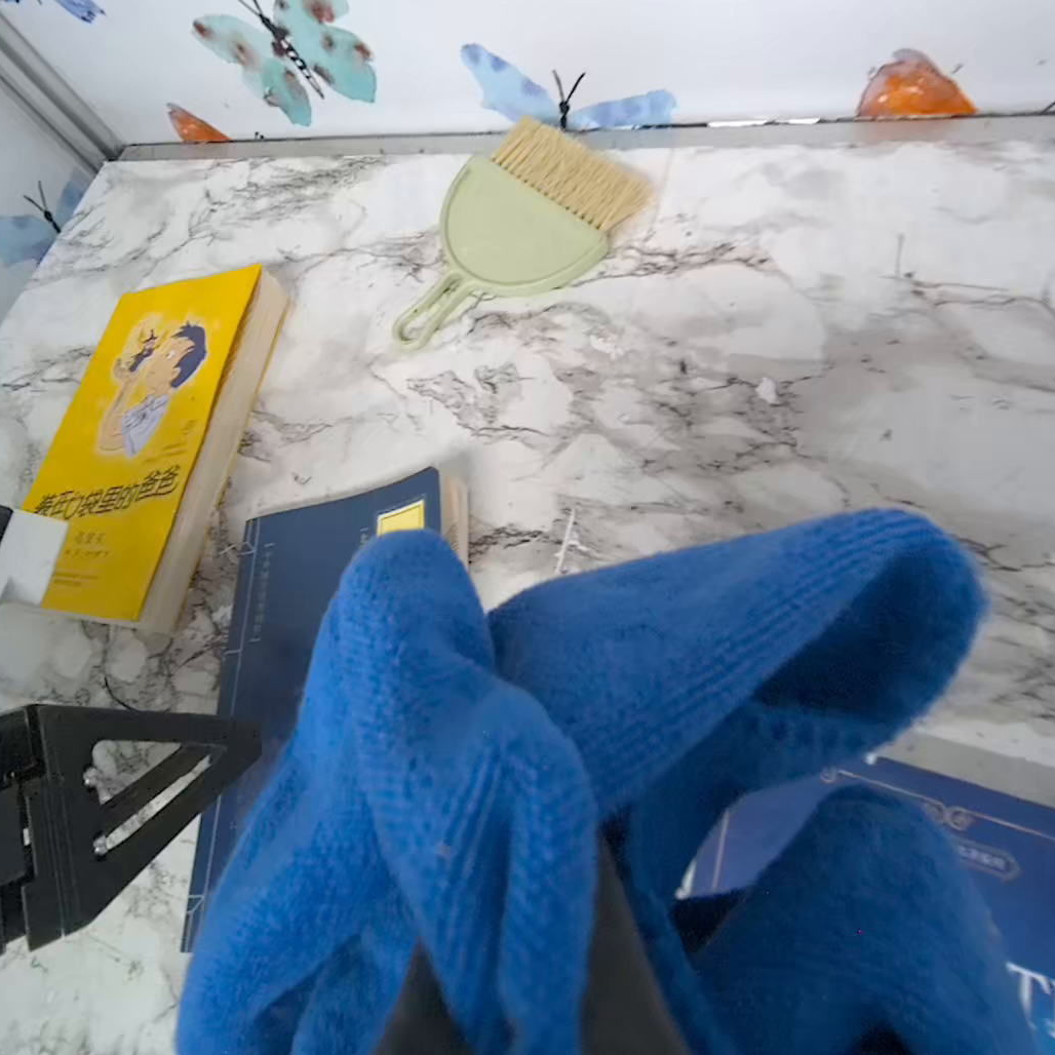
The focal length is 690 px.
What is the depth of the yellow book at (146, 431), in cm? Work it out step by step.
Actual size ≈ 21.1 cm
Edges: (81, 615), (201, 278)
Size in pixels = √((201 - 81)² + (615 - 278)²) = 358 px
Distance = focal length · actual size / size in pixels = 690 · 21.1 / 358 = 40.7 cm
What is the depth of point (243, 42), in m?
0.511
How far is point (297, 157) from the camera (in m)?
0.538
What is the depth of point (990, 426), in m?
0.285
